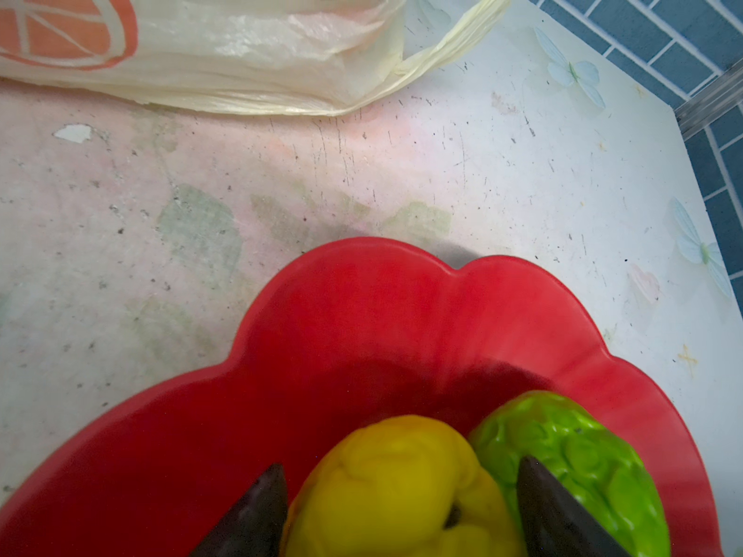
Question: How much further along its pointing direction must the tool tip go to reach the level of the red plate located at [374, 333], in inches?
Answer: 1.9

